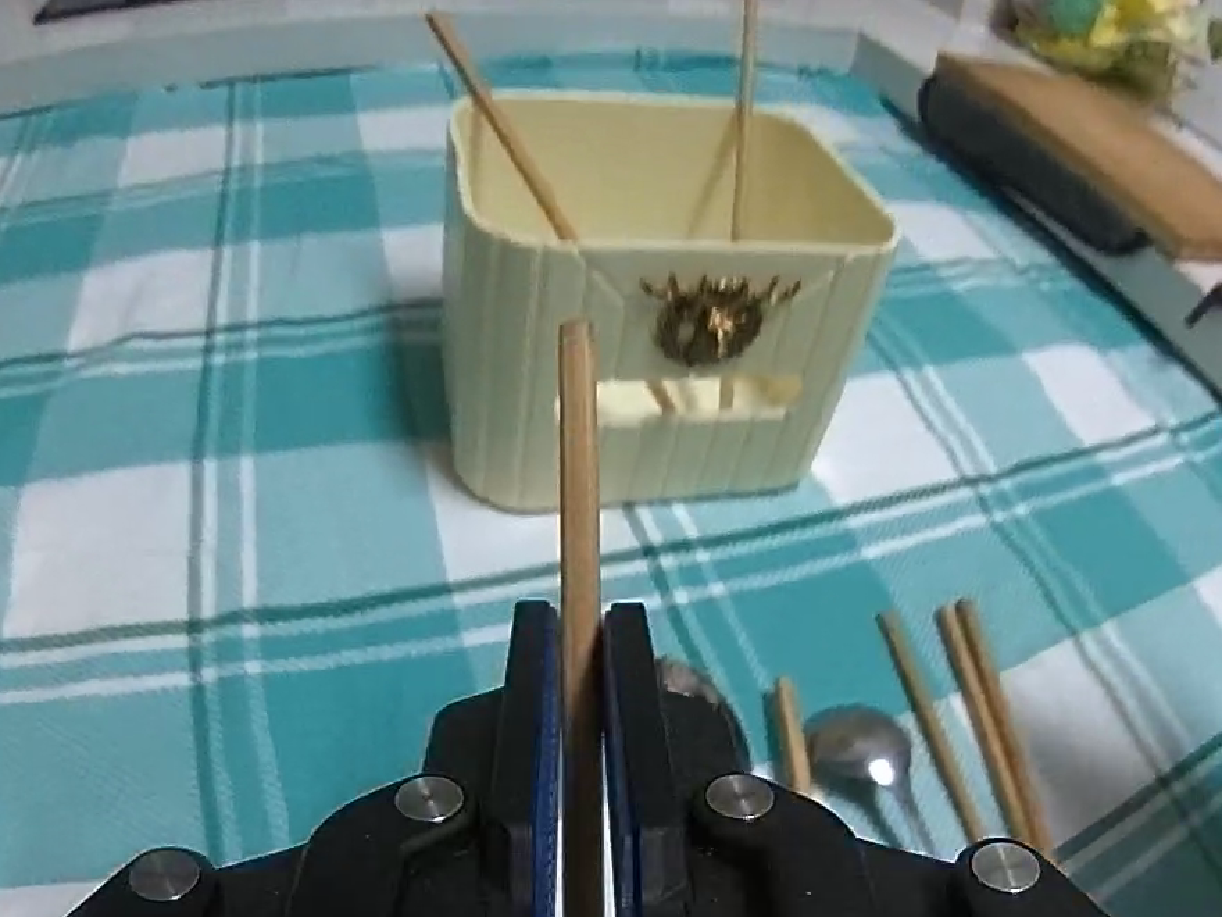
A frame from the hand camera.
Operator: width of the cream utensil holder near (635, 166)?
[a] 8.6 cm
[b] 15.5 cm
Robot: [b]
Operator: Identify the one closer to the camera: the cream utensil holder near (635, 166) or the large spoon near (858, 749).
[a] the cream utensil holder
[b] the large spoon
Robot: [b]
